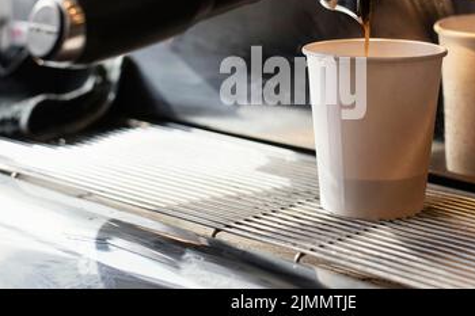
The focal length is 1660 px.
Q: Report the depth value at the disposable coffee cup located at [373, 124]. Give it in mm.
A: 874 mm
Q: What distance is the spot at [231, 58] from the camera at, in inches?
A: 42.3 in
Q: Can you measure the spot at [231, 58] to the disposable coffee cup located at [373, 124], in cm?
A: 22.1 cm
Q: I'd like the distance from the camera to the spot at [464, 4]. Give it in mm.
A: 915 mm
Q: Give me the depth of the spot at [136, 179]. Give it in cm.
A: 97.6 cm
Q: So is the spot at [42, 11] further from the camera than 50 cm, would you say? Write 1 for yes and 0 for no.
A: 1
